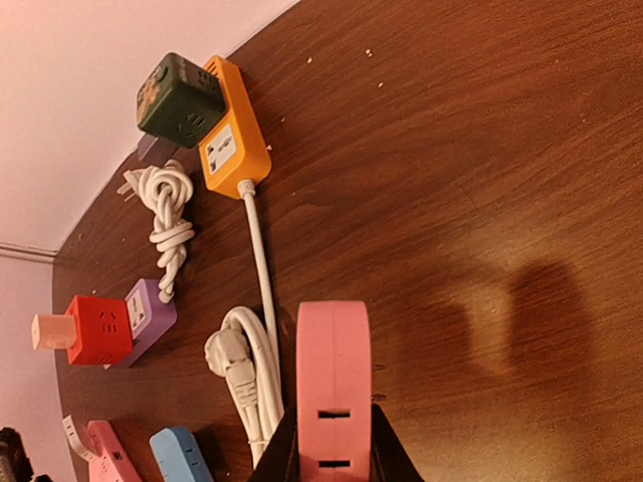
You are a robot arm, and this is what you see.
In camera coordinates, point 566,153 has a depth of 15cm.
The distance separating point 510,251 and point 176,173 is roughly 29cm.
Measured in 3D, the distance from point 566,153 to point 351,259 is 15cm.
The camera's distance to point 104,102 is greater than its distance to point 185,194 by 6cm.
The scene depth at point 351,259 is 22cm.
Point 176,173 is at a depth of 30cm.
Seen from the camera, point 35,327 lies at a depth of 23cm.
Judging by eye, point 510,251 is 16cm from the camera.
